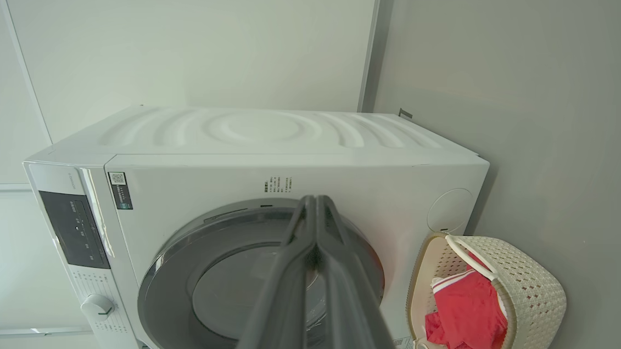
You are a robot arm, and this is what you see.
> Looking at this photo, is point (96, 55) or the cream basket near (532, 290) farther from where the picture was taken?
point (96, 55)
